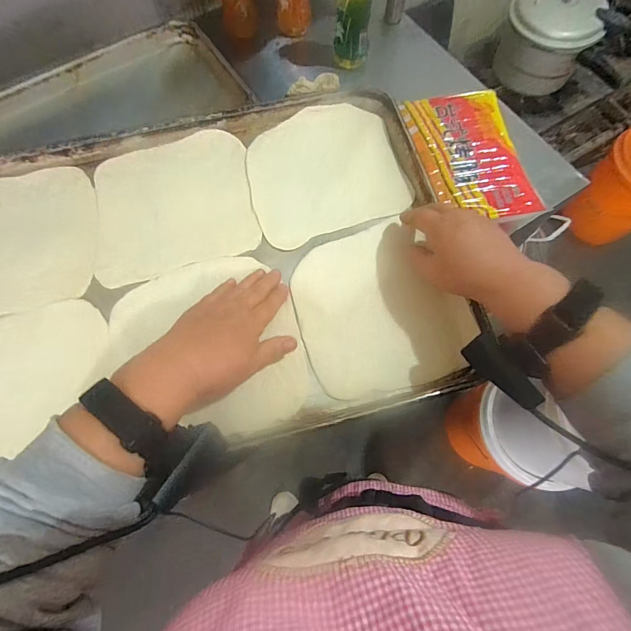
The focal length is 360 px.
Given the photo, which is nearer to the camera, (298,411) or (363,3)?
(298,411)

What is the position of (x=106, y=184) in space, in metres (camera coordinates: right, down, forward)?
(-0.262, -0.164, 0.456)

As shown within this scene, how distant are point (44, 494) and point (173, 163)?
39.1cm

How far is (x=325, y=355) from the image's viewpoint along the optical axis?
0.389 metres

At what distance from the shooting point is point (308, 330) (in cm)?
39.4

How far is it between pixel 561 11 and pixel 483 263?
4.147 feet

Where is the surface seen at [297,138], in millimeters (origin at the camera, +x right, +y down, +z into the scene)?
(-24, -231, 476)

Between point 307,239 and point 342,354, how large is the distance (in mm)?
144

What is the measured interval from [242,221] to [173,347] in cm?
20.3

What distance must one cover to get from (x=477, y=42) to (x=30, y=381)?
168.9 centimetres

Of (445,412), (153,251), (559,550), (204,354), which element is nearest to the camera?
(559,550)

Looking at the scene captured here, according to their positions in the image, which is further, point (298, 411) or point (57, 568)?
point (298, 411)

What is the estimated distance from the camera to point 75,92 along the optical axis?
0.554 metres

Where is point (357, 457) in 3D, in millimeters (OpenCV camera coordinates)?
(140, 473, 1216)

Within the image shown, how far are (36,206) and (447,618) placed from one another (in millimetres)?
558

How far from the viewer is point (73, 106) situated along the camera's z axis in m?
0.557

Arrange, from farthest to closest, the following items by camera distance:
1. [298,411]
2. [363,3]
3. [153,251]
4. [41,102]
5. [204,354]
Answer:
[363,3]
[41,102]
[153,251]
[298,411]
[204,354]

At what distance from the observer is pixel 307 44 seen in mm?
796

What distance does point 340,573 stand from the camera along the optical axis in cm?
20.4

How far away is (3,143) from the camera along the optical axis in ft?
1.785

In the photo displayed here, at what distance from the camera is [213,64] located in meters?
0.559

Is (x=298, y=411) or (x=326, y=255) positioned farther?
(x=326, y=255)

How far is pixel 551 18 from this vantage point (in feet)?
3.509
